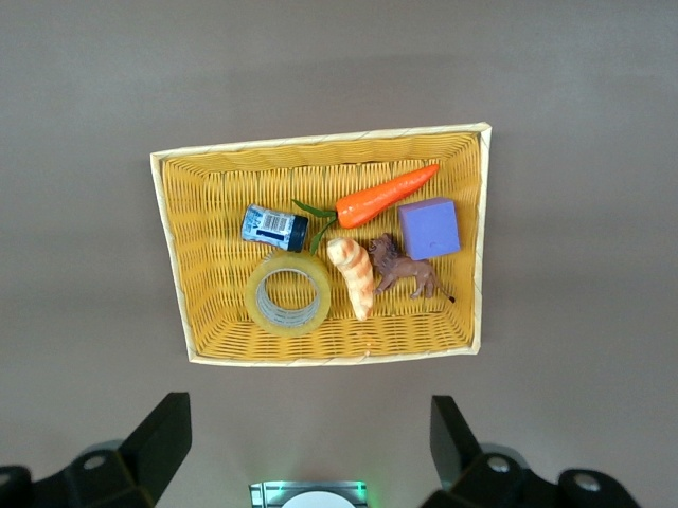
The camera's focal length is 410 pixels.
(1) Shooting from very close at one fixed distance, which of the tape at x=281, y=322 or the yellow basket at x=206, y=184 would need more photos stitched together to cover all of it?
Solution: the yellow basket
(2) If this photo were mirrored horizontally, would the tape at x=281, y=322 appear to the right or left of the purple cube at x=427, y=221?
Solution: right
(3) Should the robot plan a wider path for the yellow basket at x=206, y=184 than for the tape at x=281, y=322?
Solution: yes
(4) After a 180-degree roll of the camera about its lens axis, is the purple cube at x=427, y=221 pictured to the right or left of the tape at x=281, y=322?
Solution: left
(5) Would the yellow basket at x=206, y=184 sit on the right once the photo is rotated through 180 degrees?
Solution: yes
